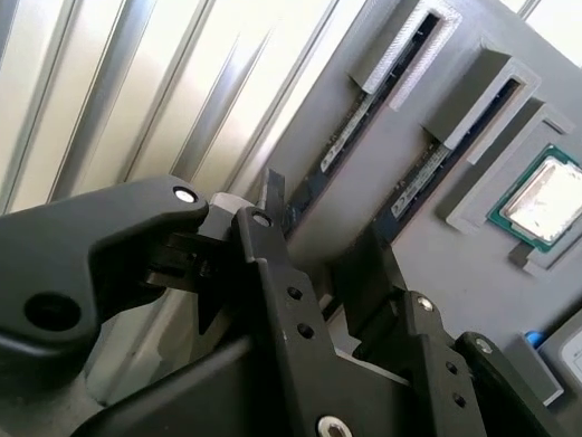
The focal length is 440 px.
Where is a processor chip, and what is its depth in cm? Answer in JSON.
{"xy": [556, 190], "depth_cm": 17.8}
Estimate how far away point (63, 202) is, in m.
0.082
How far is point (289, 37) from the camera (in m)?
0.161
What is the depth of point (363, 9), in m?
0.156
